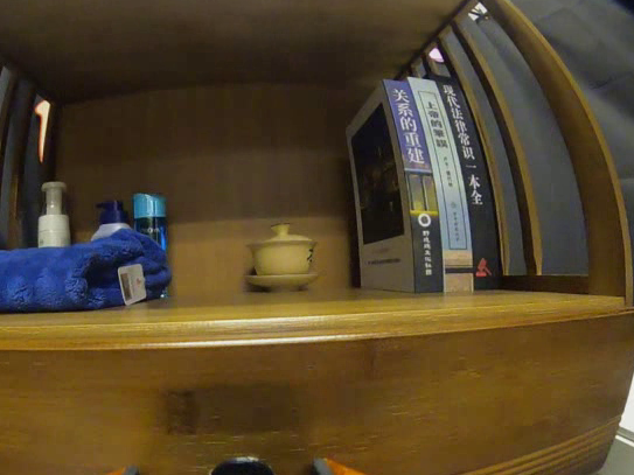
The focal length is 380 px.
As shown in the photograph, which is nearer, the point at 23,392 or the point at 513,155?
the point at 23,392

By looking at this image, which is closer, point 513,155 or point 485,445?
point 485,445

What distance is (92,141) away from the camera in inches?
20.28

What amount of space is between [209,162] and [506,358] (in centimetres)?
48.8

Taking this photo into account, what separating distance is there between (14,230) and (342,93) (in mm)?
542

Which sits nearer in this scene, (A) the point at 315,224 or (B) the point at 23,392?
(B) the point at 23,392

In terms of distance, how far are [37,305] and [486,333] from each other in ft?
0.989

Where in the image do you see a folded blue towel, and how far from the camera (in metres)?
[50,276], 0.234 metres

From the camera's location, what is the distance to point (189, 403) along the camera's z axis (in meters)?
0.145

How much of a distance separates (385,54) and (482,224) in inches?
13.35

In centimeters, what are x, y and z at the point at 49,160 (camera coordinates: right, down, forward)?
(-39.2, -16.3, 47.9)

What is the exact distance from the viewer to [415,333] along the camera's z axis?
173 mm

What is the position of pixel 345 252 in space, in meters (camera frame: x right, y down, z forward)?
(0.042, 0.024, 0.565)

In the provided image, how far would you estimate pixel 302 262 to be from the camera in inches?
17.96

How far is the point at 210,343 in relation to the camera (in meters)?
0.152

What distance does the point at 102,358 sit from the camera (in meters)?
0.140

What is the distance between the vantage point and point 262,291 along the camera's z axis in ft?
1.585

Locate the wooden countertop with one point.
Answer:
(285, 313)

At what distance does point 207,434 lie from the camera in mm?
144
